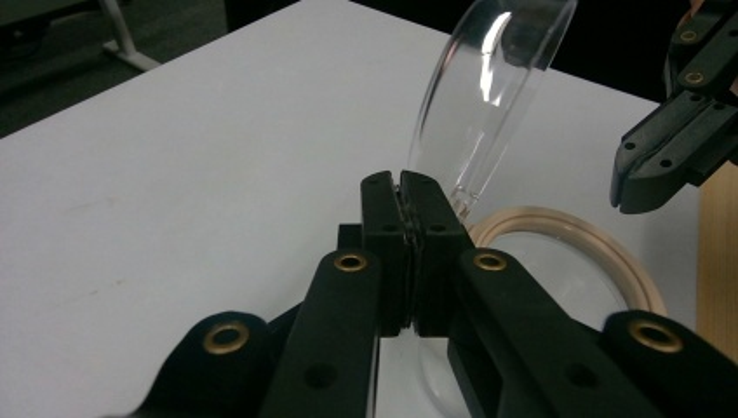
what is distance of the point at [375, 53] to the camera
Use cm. ~45.5 cm
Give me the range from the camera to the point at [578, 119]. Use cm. ~40.1 cm
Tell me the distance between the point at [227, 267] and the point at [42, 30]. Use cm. ~183.2 cm
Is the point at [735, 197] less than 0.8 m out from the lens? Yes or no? yes
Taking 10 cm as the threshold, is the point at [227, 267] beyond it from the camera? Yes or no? yes
